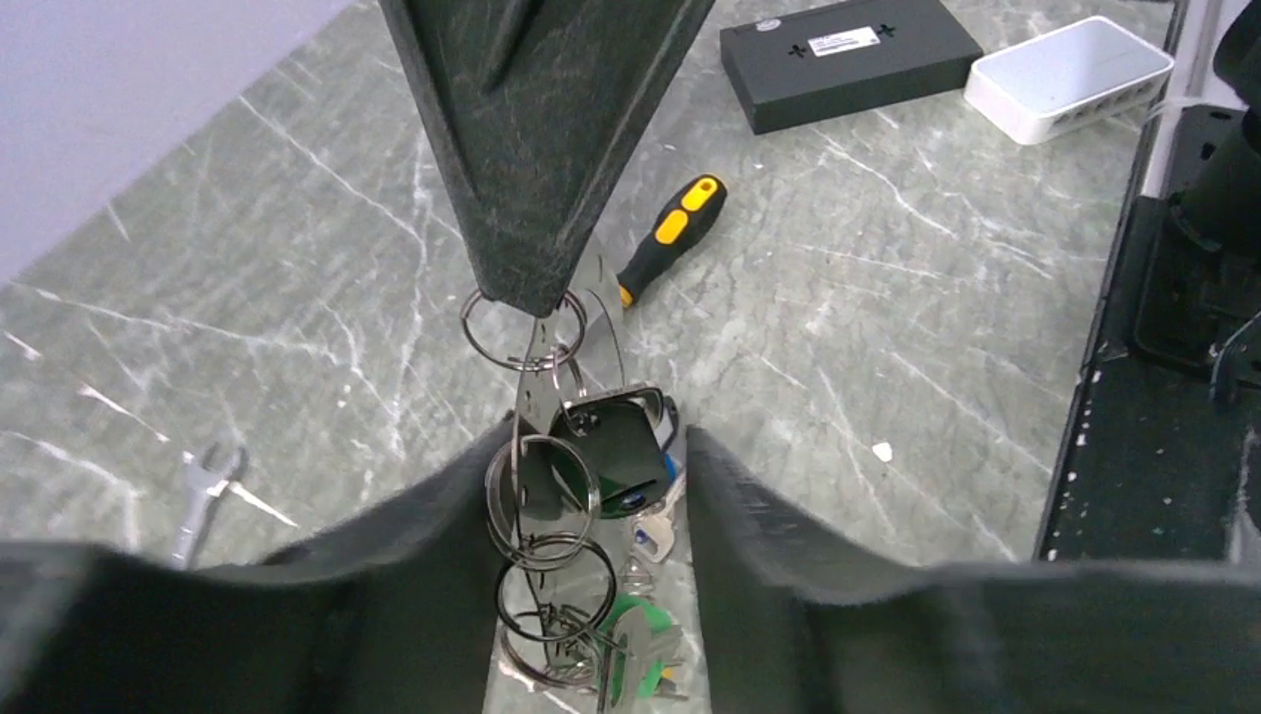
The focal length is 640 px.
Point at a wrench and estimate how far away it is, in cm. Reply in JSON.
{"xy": [207, 479], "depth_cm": 36.4}
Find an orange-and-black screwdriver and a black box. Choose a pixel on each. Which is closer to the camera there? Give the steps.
Orange-and-black screwdriver: pixel (689, 214), depth ≈ 38.5 cm
Black box: pixel (833, 60), depth ≈ 44.9 cm
Compare the depths: 38.5 < 44.9
Closer to the camera: orange-and-black screwdriver
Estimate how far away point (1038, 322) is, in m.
0.341
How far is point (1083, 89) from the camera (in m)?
0.403
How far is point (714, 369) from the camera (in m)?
0.356
